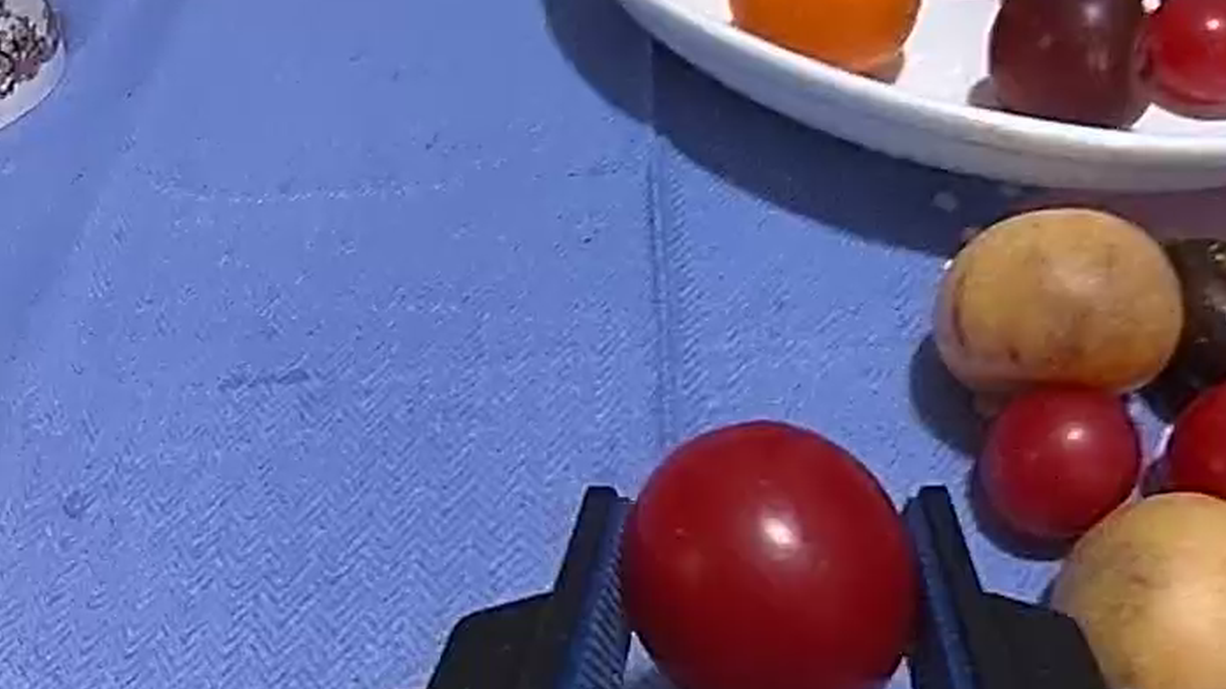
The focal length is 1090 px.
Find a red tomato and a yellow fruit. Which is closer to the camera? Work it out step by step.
Red tomato: at (772, 585), depth ≈ 10.2 cm
Yellow fruit: at (1057, 303), depth ≈ 17.1 cm
Depths: 10.2 < 17.1
Closer to the camera: red tomato
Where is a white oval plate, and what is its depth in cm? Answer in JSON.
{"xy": [957, 140], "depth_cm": 21.4}
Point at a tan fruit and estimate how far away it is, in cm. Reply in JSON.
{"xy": [1195, 621], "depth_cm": 14.2}
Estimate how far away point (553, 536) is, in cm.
17.6
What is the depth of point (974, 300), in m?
0.18
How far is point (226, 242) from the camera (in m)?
0.22
